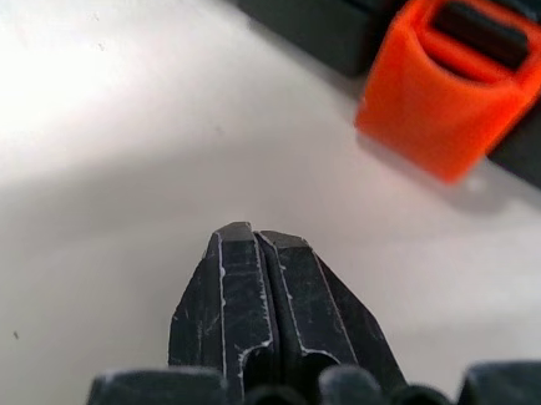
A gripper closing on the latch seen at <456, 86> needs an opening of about 1 inch.
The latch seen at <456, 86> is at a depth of 3 inches.
